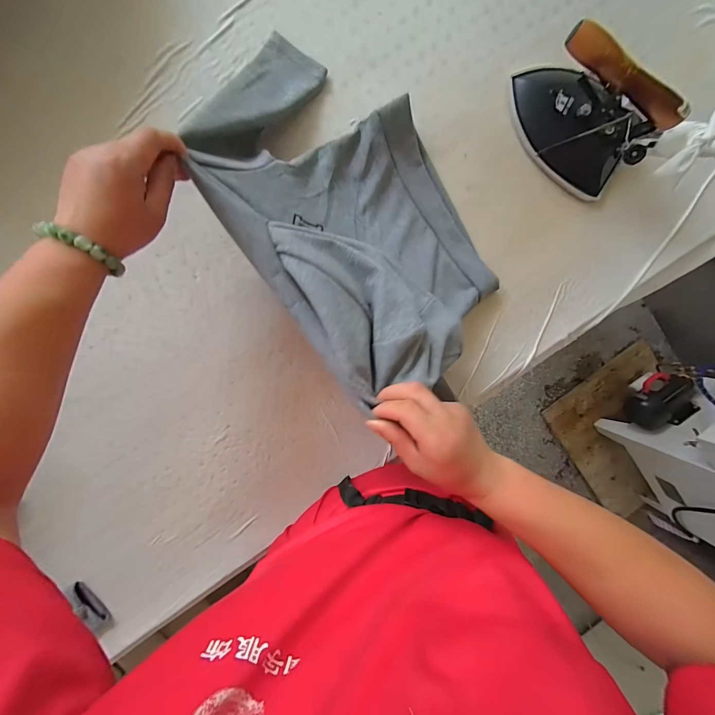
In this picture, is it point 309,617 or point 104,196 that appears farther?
point 104,196

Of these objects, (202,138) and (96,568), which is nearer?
(202,138)

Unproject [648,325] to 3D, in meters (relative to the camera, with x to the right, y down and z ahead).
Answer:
(1.305, -0.142, 1.493)

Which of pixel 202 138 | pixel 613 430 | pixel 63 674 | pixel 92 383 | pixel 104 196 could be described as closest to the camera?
pixel 63 674

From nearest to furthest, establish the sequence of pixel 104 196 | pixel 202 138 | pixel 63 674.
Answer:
1. pixel 63 674
2. pixel 104 196
3. pixel 202 138

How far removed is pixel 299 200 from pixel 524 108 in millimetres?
357

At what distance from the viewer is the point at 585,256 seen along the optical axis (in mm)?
529

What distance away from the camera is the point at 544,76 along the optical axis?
461mm

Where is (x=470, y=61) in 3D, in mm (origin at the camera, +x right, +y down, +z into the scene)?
(164, -427, 481)

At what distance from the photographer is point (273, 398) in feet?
1.636

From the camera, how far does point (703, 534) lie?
4.099 ft

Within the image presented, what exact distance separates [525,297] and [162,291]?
0.543 meters

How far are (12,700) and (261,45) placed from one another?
0.654 m

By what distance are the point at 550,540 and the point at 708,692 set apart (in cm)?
11.4

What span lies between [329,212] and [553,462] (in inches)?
62.16

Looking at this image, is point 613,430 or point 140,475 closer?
point 140,475

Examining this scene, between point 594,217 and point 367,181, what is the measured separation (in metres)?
0.364

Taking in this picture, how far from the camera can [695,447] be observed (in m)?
1.027

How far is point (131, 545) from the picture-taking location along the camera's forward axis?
509mm

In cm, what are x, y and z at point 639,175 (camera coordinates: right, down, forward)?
(41.8, -26.9, 49.3)

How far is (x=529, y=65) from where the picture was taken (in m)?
0.478

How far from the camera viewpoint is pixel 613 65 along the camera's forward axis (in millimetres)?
389

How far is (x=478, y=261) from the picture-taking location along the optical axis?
0.484m
